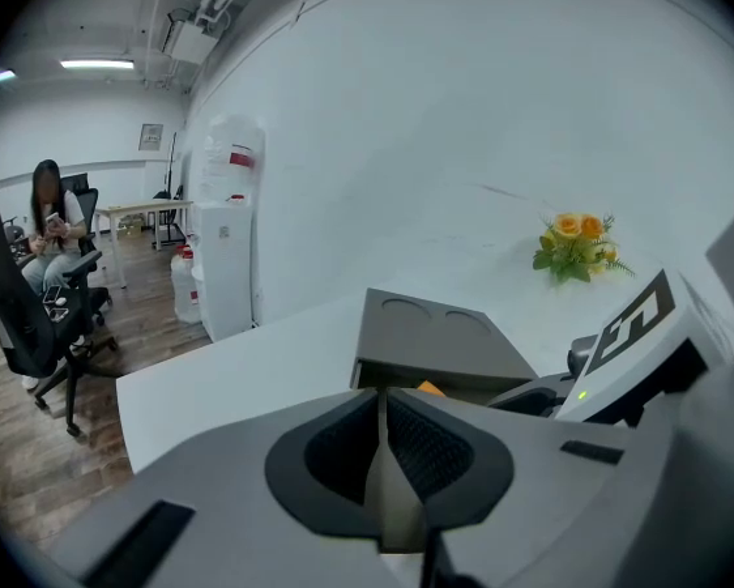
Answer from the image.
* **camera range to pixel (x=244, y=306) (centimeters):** 120
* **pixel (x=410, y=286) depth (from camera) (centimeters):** 55
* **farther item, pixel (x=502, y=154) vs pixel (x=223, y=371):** pixel (x=502, y=154)
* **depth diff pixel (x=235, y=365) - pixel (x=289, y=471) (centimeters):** 15
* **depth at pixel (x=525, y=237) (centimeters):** 35
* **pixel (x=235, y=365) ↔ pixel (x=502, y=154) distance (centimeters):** 62
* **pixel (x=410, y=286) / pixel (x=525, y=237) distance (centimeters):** 32
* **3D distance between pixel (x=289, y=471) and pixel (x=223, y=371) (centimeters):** 19
